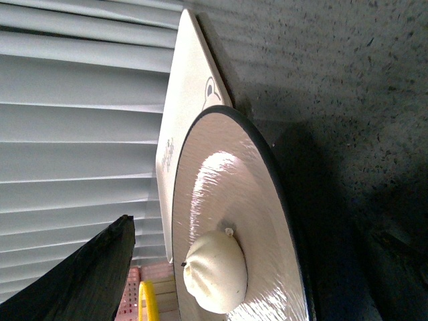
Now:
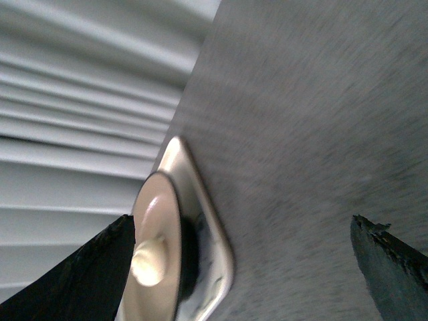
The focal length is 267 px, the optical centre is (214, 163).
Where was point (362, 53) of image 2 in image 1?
out of view
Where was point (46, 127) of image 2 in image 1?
[56, 16]
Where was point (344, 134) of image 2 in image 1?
out of view
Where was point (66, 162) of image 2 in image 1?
[86, 56]
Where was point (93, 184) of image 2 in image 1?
[118, 81]
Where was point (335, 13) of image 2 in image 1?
out of view
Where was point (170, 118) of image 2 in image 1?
out of view
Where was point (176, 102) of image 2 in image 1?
out of view
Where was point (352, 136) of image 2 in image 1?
out of view
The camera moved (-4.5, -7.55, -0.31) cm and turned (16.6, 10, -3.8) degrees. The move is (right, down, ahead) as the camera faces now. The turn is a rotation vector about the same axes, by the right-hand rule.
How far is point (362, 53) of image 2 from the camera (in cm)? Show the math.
Same point in image 1: out of view, so can't triangulate
Depth ≈ 18.0 cm
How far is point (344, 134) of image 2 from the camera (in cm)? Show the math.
Same point in image 1: out of view, so can't triangulate
Depth ≈ 18.3 cm
